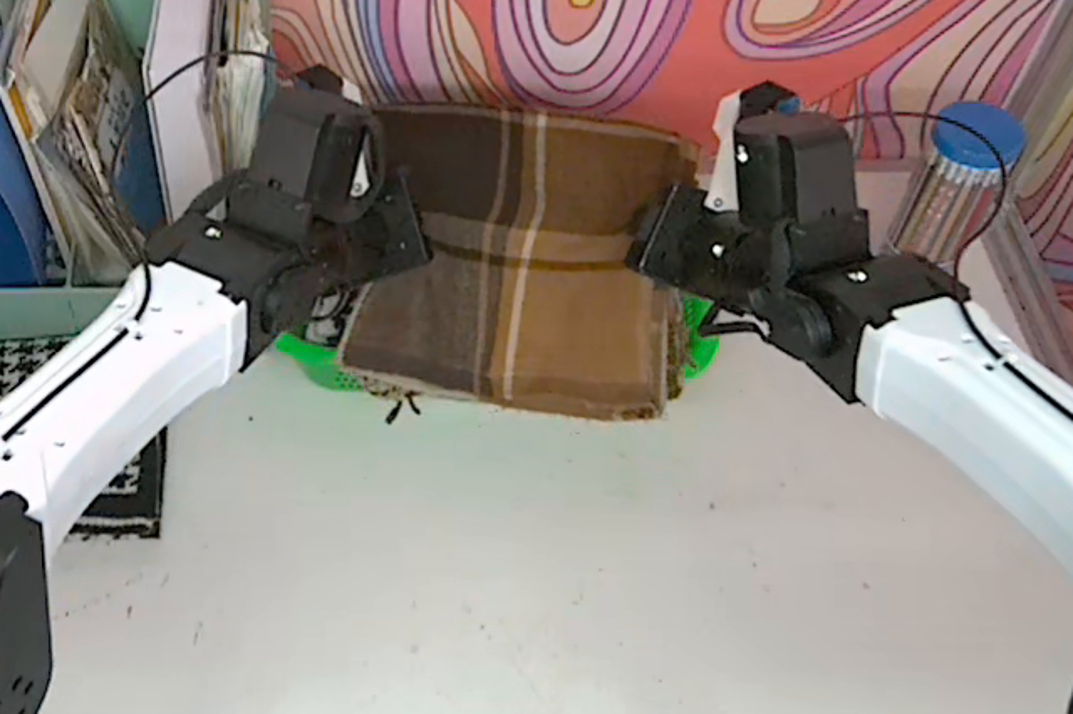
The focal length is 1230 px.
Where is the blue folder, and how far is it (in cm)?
(5, 232), 98.0 cm
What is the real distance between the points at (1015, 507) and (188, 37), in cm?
65.7
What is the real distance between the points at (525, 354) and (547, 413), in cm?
4.6
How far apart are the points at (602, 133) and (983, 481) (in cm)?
40.4
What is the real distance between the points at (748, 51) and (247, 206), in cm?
64.4
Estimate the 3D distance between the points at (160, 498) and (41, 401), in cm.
43.7
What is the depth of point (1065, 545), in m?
0.529
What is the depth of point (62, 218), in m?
1.049
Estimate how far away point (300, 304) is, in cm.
68.7
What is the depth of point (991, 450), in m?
0.564
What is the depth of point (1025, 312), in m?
1.141
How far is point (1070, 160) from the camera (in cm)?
116.2
